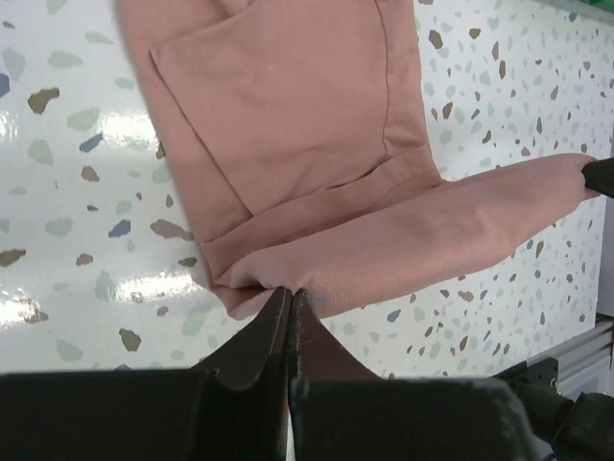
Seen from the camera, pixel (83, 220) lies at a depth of 240 millimetres.
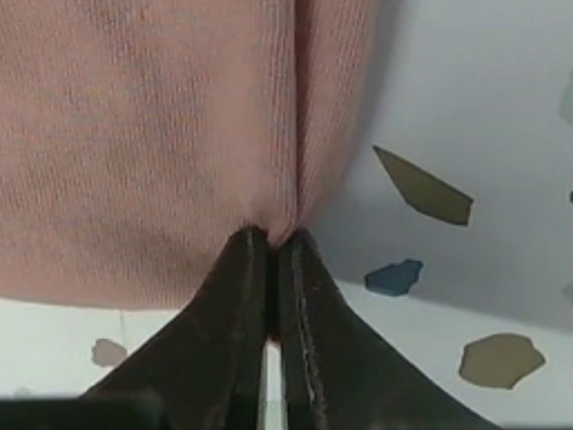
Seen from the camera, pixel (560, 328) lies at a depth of 145 millimetres.
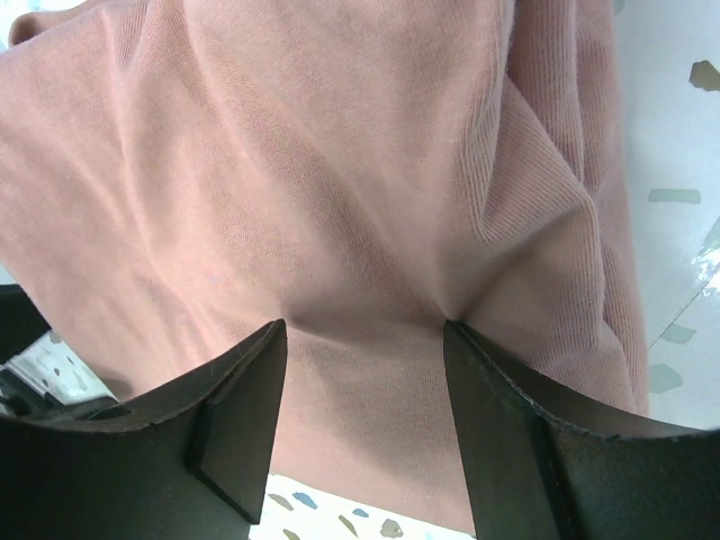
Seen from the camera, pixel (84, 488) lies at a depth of 50 millimetres.
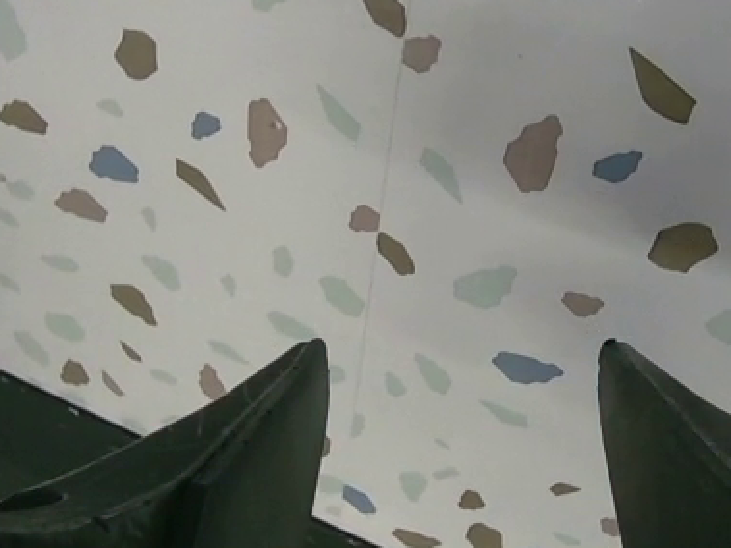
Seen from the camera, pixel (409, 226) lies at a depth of 197 millimetres.
